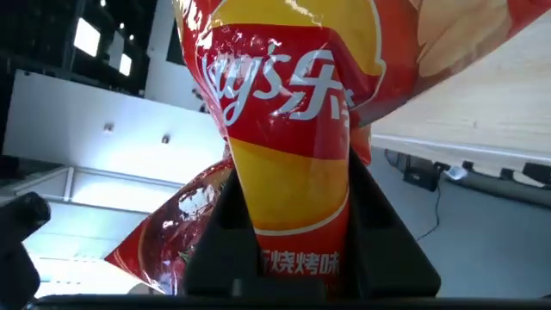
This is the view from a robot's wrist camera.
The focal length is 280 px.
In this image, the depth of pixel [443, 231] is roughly 1240 mm.
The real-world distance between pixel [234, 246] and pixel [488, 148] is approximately 252 mm.
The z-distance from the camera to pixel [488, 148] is 233 mm.
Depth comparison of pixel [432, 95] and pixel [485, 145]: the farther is pixel [432, 95].
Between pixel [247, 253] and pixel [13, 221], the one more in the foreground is pixel [247, 253].
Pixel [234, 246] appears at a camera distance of 72 mm.
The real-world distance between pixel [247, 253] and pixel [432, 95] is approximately 300 mm.
